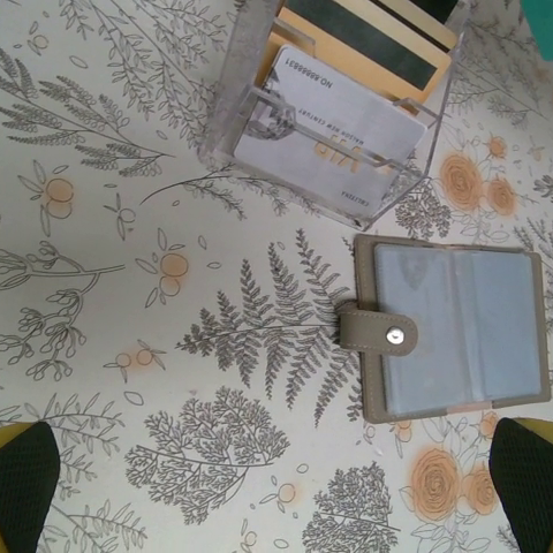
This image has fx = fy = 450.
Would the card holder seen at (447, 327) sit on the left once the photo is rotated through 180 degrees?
yes
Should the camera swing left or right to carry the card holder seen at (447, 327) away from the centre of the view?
left
